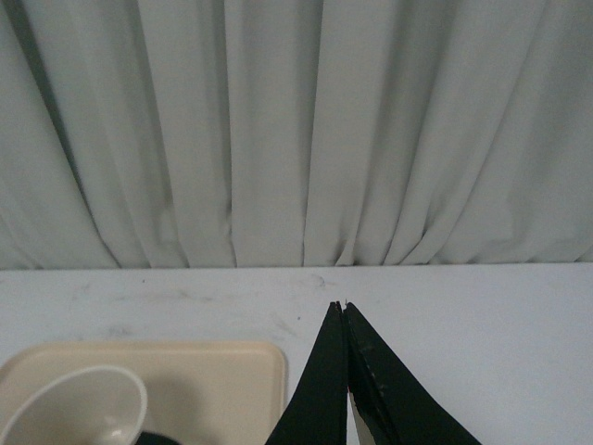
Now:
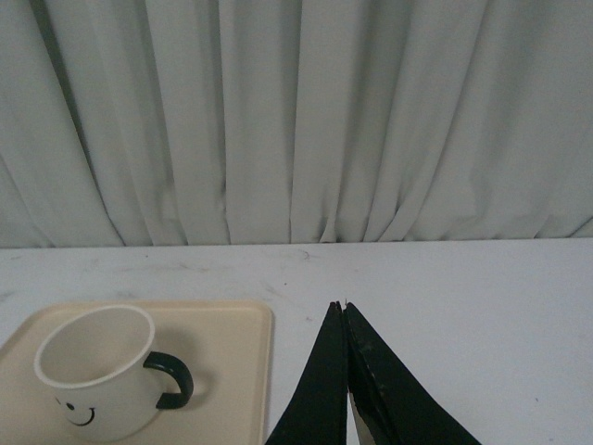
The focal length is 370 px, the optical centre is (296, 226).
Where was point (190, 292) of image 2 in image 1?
[191, 327]
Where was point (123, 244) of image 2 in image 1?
[118, 265]
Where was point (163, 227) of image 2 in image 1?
[161, 249]
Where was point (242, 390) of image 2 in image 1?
out of view
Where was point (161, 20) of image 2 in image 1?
[155, 18]
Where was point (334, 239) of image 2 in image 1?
[352, 262]
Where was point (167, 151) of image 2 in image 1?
[164, 167]
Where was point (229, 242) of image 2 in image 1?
[235, 265]
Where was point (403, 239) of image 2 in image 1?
[428, 262]
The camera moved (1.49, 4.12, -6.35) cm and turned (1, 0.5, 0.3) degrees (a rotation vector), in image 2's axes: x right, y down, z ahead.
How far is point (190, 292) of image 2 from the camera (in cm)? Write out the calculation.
Same point in image 1: (191, 327)
Lens distortion: small
With the camera's turn undone = (191, 327) rotated by (-1, -0.5, -0.3) degrees = (188, 335)
Shift in y = 335 - 292 = 43 px
Pixels from centre = 335 - 226 = 109 px
Depth = (focal length · move down - pixels from centre · move ahead) / shift = (370 · 4.12 - 109 · (-6.35)) / 43 = (1524.4 - (-692.15)) / 43 = 2216.55 / 43 = 51.5 cm
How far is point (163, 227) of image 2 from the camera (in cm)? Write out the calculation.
Same point in image 1: (161, 249)
Lens distortion: small
With the camera's turn undone = (161, 249) rotated by (-1, -0.5, -0.3) degrees = (157, 256)
Shift in y = 256 - 227 = 29 px
Pixels from centre = 256 - 226 = 30 px
Depth = (focal length · move down - pixels from centre · move ahead) / shift = (370 · 4.12 - 30 · (-6.35)) / 29 = (1524.4 - (-190.5)) / 29 = 1714.9 / 29 = 59.1 cm
